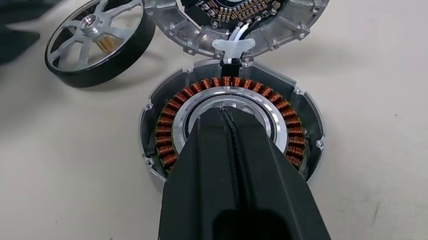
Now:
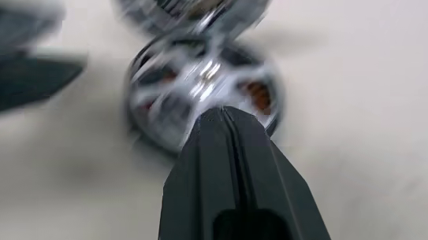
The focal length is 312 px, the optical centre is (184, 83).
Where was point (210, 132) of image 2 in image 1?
on the gripper
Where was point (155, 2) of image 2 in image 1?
[184, 6]
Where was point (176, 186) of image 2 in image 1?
on the gripper
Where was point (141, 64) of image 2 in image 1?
moved
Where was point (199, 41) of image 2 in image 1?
moved
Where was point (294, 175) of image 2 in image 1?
on the gripper
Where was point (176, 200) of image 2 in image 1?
on the gripper
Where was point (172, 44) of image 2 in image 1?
moved
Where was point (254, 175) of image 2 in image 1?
on the gripper
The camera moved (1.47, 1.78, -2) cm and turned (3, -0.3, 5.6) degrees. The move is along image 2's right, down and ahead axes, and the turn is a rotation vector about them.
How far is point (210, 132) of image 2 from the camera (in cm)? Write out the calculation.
In image 1: it moves with the camera, so can't triangulate
Estimated depth ≈ 7.5 cm
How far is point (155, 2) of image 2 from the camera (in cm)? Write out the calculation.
In image 1: (184, 6)
Lens distortion: small
Without the rotation = (184, 6) rotated by (-3, 0.3, -5.6) degrees = (179, 23)
Parallax in x = 179 - 155 = 24 px
Pixels from centre = 179 - 184 = -5 px
Depth = (focal length × move right - pixels from centre × move ahead) / parallax = (312 × 1.47 - (-5) × (-2)) / 24 = (458.64 - 10) / 24 = 448.64 / 24 = 18.7 cm
